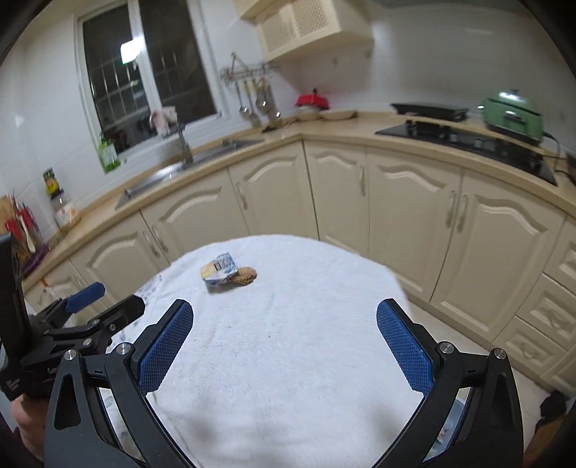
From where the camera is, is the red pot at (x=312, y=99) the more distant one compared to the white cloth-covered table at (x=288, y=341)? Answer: yes
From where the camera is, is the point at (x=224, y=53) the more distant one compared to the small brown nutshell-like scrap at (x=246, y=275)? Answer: yes
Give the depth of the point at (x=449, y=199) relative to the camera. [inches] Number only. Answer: 23.5
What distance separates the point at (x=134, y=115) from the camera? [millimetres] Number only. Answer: 1087
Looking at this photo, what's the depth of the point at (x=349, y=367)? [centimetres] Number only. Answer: 22.6
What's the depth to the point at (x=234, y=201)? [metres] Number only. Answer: 1.025
